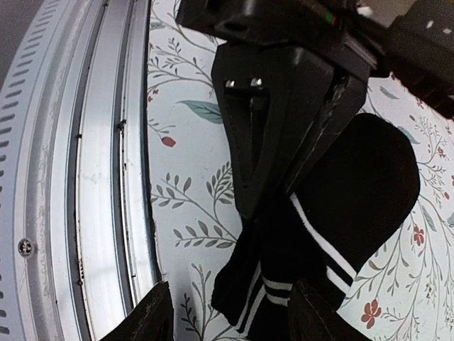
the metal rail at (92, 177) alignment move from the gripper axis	79 millimeters left, then 30 millimeters up
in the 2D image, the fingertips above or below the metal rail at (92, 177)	below
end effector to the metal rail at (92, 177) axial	48 millimeters
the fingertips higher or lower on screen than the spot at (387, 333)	higher
